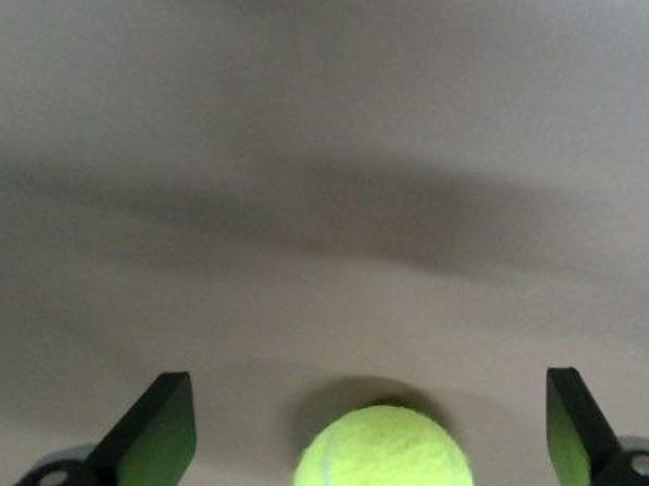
How far must I translate sideways so my jaws align with the yellow-green tennis ball located at (384, 471), in centimeters?
Answer: 0.2 cm to the right
Project the fingertip-to-yellow-green tennis ball located at (384, 471) vector onto the approach axis: how long is it, in centimeters?
Answer: 4.1 cm
